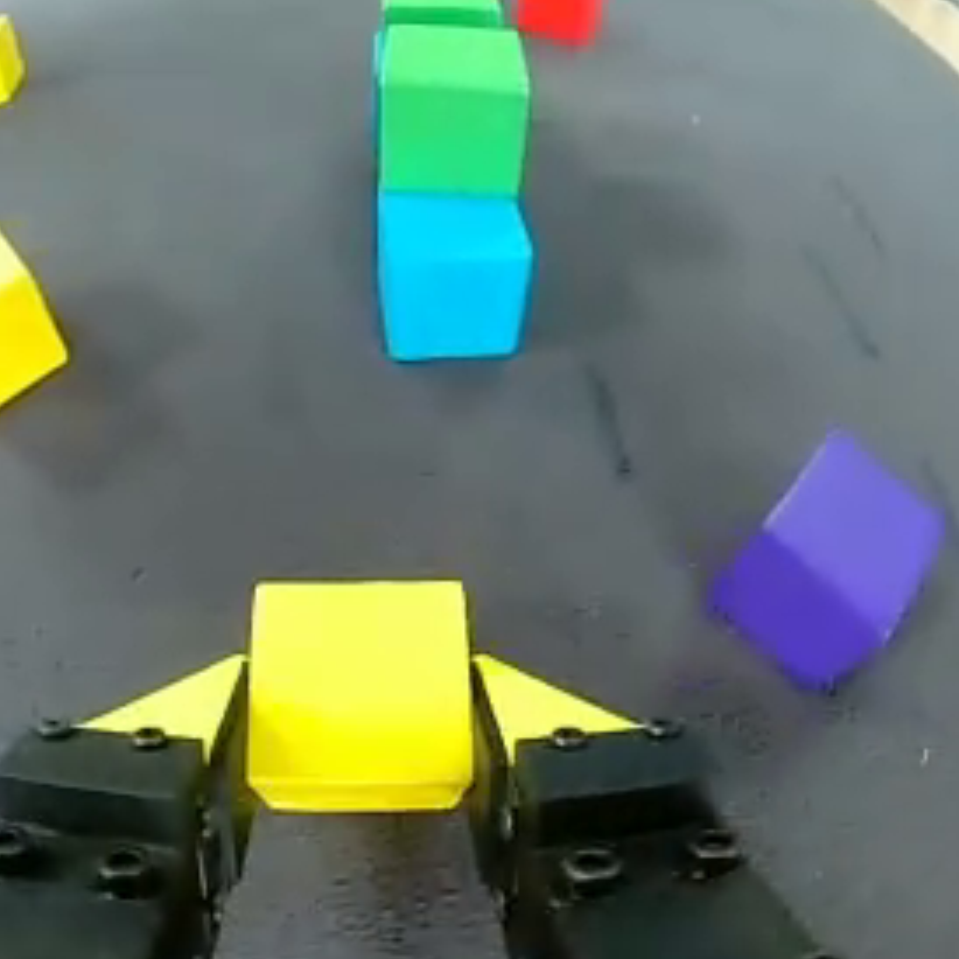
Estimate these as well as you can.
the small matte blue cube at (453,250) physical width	3.2 centimeters.
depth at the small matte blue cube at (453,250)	14.9 centimeters.
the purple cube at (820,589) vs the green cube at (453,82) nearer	The purple cube.
